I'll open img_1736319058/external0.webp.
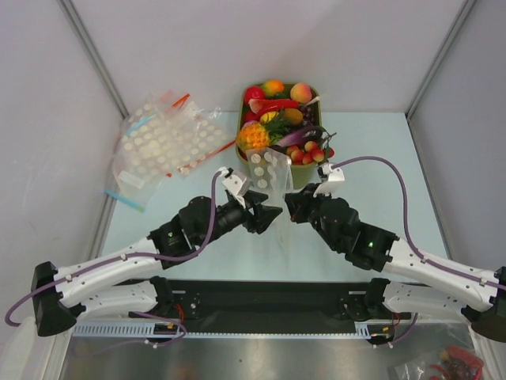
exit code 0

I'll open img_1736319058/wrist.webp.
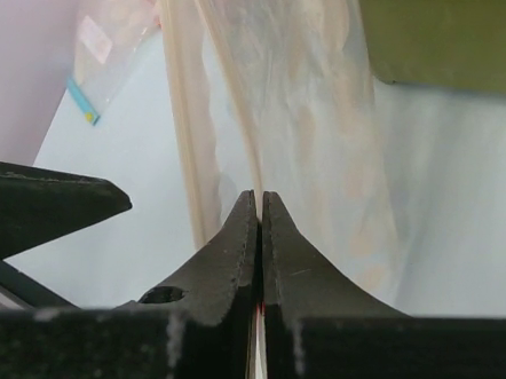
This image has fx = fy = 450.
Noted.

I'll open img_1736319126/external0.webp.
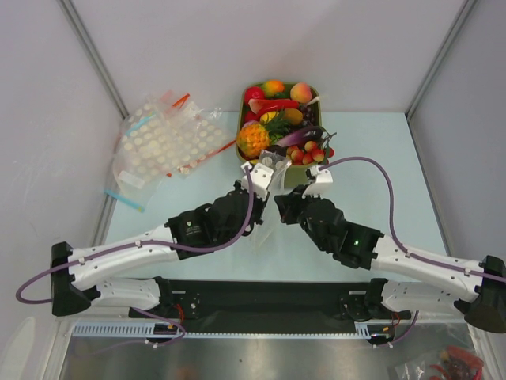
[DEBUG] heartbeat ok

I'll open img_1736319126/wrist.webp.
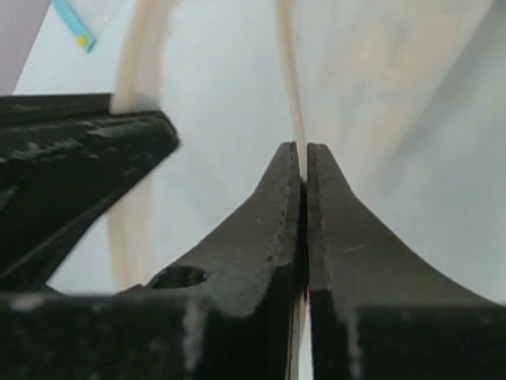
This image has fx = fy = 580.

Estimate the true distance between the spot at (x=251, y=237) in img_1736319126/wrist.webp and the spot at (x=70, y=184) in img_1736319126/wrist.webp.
2.4 inches
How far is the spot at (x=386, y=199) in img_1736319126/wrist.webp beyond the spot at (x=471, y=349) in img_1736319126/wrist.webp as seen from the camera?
14.8 inches
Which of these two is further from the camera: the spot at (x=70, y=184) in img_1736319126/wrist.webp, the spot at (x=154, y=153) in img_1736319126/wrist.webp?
The spot at (x=154, y=153) in img_1736319126/wrist.webp
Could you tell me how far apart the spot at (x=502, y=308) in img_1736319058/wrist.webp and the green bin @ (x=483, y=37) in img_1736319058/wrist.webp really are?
7.8 inches
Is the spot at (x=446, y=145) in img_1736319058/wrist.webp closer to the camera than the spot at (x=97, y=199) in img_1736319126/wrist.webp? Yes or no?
No
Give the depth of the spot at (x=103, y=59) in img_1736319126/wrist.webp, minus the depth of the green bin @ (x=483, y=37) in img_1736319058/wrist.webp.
14.2 inches
